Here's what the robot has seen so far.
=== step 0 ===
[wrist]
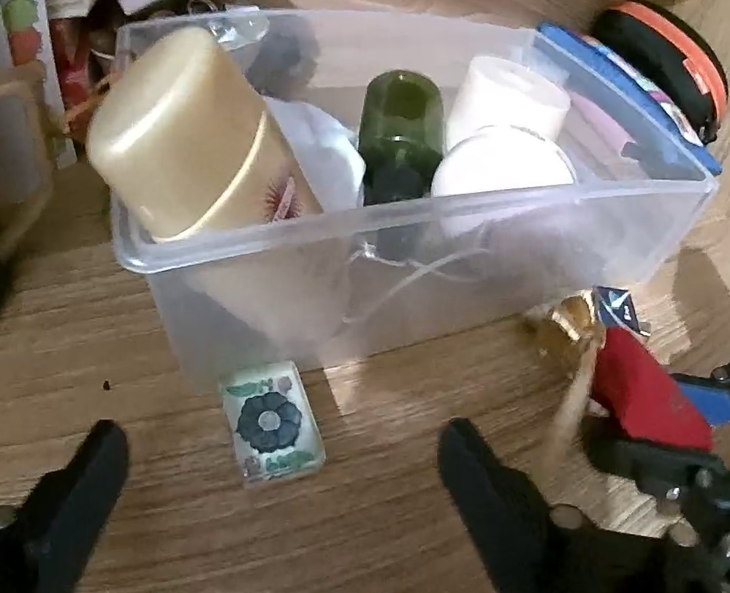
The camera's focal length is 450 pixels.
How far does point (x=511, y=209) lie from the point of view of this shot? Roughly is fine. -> roughly 5in
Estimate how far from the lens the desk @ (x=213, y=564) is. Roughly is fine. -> roughly 4in
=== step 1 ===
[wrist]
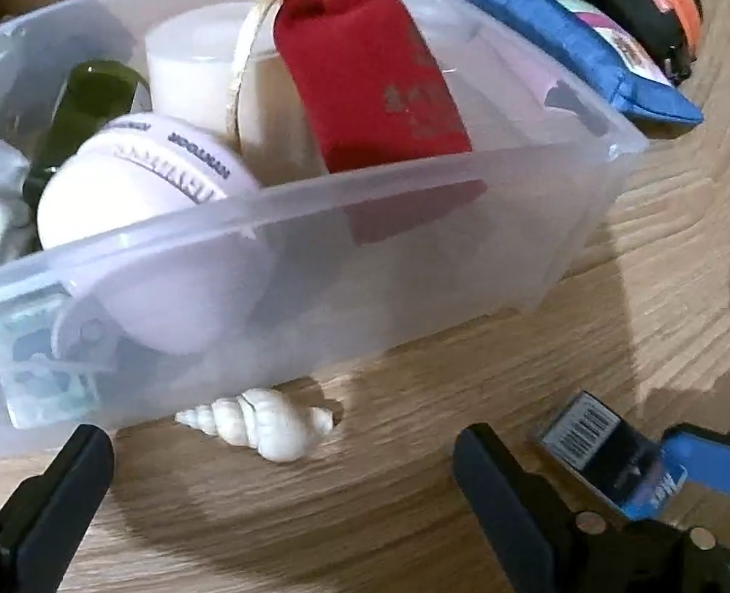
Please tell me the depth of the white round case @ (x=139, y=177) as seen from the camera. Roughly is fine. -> roughly 3in
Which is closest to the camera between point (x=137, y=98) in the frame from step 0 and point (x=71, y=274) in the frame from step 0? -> point (x=137, y=98) in the frame from step 0
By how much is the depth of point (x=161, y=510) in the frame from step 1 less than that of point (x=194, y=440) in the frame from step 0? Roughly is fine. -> 1in
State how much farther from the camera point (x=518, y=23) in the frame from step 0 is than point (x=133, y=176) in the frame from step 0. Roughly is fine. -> roughly 11in
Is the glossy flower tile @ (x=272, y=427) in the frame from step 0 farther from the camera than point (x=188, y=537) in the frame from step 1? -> yes
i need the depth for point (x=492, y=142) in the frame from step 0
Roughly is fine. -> roughly 6in
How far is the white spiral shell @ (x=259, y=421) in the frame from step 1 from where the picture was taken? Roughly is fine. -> roughly 4in
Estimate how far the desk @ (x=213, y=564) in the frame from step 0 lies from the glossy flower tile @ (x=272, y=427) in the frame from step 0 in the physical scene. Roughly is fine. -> roughly 2in
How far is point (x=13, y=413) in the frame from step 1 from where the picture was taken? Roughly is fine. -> roughly 3in
